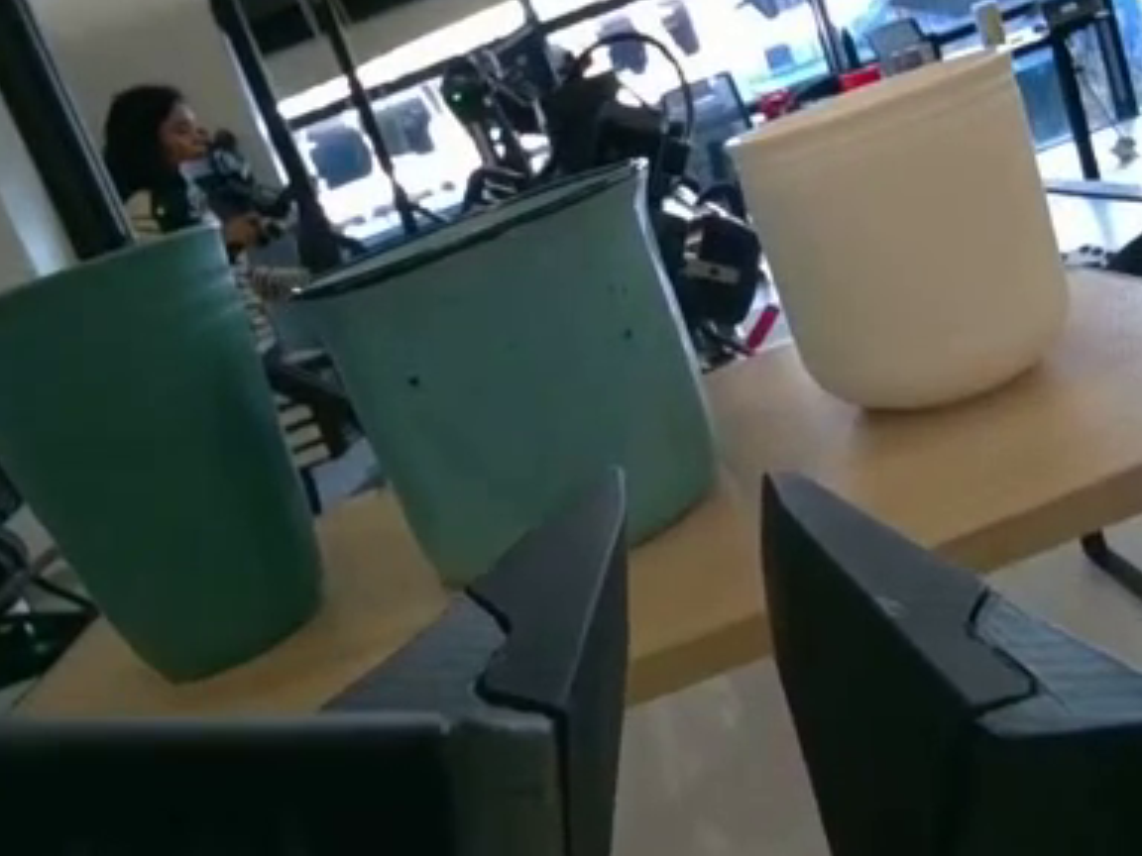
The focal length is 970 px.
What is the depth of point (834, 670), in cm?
8.0
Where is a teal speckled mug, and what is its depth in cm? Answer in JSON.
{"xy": [501, 328], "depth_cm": 24.3}
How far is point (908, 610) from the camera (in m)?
0.071
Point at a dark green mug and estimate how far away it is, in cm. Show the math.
Position in the image: (99, 364)
Opposite edges: (61, 274), (207, 674)
Apparent span = sqrt((207 - 61)^2 + (674 - 274)^2) = 426 px
Actual span ≈ 12.2 cm
Depth = focal length * actual span / apparent span = 970 * 12.2 / 426 = 27.8 cm
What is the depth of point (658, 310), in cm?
27.1
